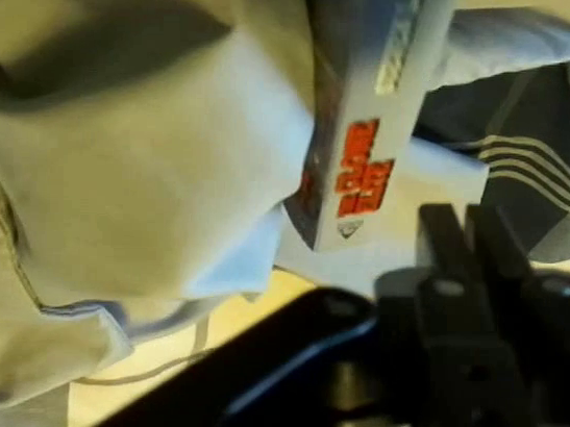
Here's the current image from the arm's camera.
- Which is closer to the camera if you compare the spot at (540, 55) and the spot at (519, 192)?
- The spot at (540, 55).
- Depth reading at the spot at (536, 199)? Roughly is fine.
- 454 mm.
- The spot at (449, 80) vs the spot at (538, 150): is the first one farther from the camera? Yes or no?
- No.
- How far into the scene is the spot at (303, 353), counting from the camera? Roughly is fine.
- 110 mm.
- Checking: how far is the spot at (342, 378) from my camera right now? Roughly is fine.
- 120 mm.
- How much distance lies between the spot at (342, 378) and the spot at (536, 199), point to point? Roughly is fine.
- 365 mm.
